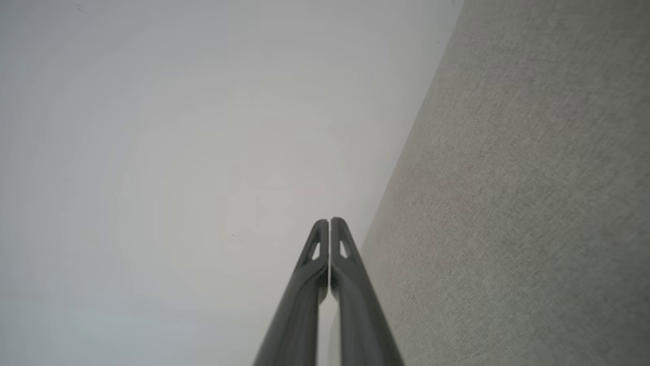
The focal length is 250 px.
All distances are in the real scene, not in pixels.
The distance from point <193, 22> to point <542, 74> is 51 centimeters.
Depth-wise, of point <232, 132> and point <147, 299>, the nearer is point <232, 132>.
Looking through the camera, point <542, 74> is about 17 centimeters away.
As the crow flies, point <287, 153> to point <147, 299> is 51 centimeters.
The Euclidean distance from point <296, 90> to point <232, 132> measures 15 centimeters.
Measured from the camera, point <193, 22> is 43 centimeters away.
